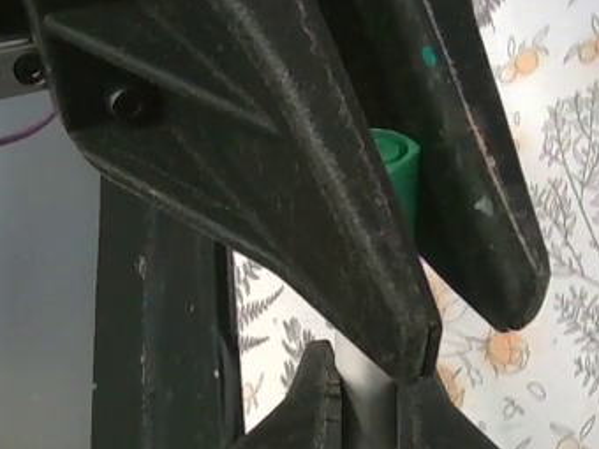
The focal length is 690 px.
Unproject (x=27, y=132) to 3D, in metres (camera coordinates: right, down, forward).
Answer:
(-0.244, -0.082, 0.664)

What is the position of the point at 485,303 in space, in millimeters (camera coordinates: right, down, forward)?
(26, 11, 96)

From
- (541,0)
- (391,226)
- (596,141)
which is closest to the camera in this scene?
(391,226)

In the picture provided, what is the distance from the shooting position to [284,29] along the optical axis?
0.086 m

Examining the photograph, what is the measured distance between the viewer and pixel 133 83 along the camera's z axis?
0.420 feet

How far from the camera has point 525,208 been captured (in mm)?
91

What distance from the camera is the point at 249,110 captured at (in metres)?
0.098

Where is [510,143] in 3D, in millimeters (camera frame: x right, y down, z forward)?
(29, -11, 92)

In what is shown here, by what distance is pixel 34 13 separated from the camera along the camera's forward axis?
116mm

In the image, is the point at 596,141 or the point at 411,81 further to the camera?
the point at 596,141

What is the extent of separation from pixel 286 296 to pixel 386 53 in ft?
0.912

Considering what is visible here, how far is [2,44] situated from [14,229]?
0.537 m

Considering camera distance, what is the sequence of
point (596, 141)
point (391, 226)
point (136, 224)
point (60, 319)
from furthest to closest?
point (60, 319), point (136, 224), point (596, 141), point (391, 226)

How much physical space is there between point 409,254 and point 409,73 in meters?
0.027

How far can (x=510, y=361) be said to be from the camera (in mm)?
268

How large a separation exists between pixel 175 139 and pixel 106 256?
401 mm

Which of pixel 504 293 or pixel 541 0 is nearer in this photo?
pixel 504 293

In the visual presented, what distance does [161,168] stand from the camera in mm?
124

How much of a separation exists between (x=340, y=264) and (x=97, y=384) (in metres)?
0.410

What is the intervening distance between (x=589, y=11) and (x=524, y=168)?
0.075 metres

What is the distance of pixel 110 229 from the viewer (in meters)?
0.517

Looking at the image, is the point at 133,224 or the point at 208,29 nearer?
the point at 208,29

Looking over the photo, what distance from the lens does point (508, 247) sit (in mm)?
90
